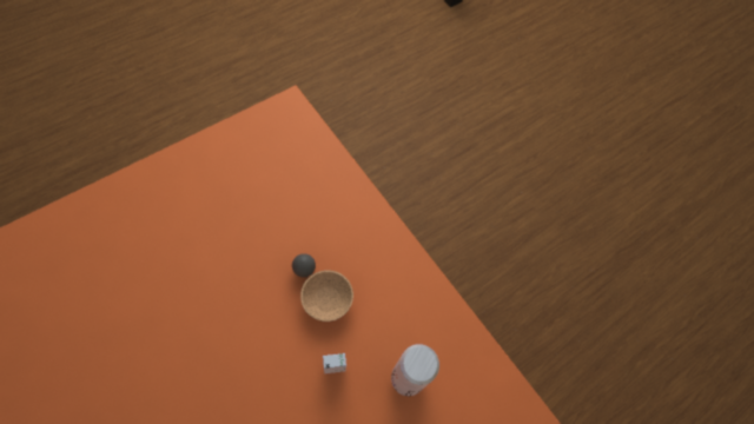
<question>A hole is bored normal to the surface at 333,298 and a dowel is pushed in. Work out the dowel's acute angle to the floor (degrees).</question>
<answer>~88°.</answer>
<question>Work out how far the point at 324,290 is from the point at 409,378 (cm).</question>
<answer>~23.8 centimeters.</answer>
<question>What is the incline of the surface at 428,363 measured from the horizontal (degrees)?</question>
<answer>~0°.</answer>
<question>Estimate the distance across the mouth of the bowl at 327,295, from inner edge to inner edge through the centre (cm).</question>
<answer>~7.9 centimeters.</answer>
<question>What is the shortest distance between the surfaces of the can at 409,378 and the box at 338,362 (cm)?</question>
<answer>~7.2 centimeters.</answer>
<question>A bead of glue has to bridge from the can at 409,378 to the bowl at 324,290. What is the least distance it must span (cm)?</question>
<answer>~11.2 centimeters.</answer>
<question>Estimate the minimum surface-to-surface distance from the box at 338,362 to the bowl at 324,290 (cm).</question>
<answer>~5.7 centimeters.</answer>
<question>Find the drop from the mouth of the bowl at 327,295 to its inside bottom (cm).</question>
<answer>~2.3 centimeters.</answer>
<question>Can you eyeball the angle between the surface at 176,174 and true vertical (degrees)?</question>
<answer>~90°.</answer>
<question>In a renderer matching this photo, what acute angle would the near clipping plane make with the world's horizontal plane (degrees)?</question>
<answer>~26°.</answer>
